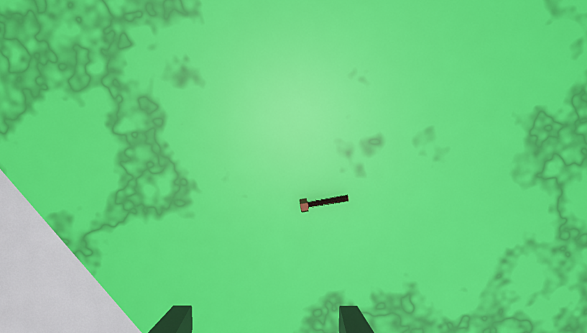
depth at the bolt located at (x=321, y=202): 20.0 centimeters
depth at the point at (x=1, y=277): 21.1 centimeters
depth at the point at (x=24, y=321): 21.5 centimeters
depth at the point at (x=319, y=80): 19.4 centimeters
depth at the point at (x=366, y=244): 20.8 centimeters
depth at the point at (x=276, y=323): 21.5 centimeters
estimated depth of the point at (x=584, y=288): 21.4 centimeters
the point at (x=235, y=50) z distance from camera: 19.1 centimeters
